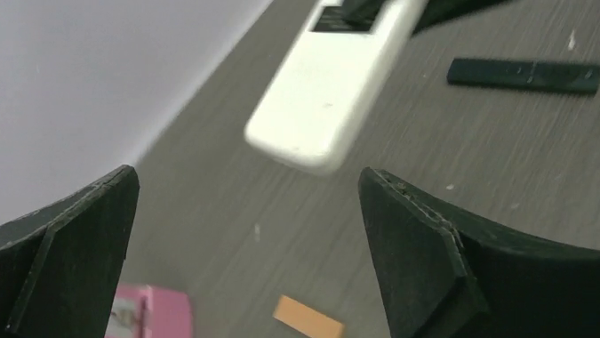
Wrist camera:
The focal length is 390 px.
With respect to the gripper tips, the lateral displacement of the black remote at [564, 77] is 32.7 cm right.
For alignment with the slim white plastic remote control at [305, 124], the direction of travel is right.
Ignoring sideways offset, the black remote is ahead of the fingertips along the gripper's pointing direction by 21.8 cm.
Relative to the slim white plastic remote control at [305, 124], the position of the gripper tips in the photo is lower.
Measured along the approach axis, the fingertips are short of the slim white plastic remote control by 2.1 cm.
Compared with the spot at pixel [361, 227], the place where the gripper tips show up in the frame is higher.
